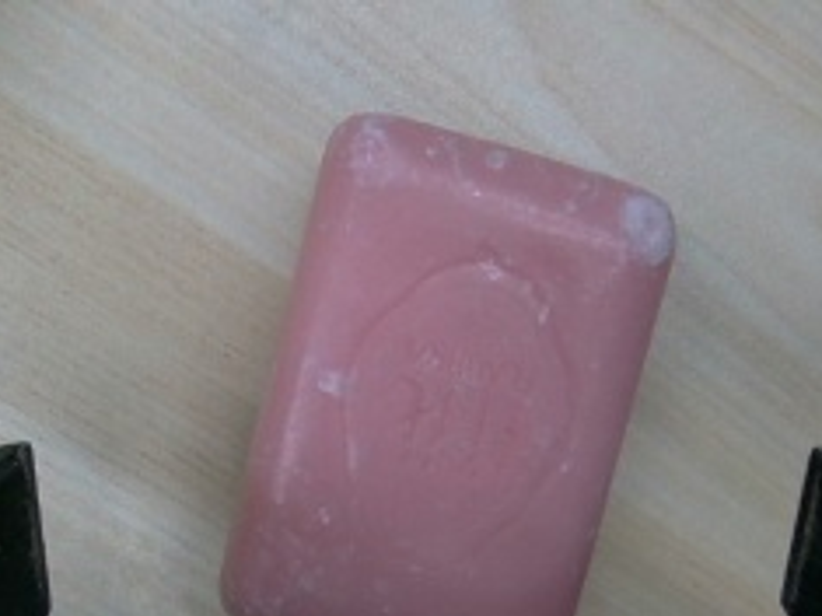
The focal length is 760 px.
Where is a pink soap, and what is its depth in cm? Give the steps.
Pixel: (449, 393)
Endpoints: (277, 359), (618, 452)
Apparent size = √((618 − 277)² + (452 − 359)²) = 353 px
Real size ≈ 5.0 cm
Distance from the camera = focal length × real size ÷ apparent size = 760 × 5.0 ÷ 353 = 10.8 cm
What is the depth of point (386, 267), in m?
0.10
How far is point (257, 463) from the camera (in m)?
0.11
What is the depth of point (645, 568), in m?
0.14
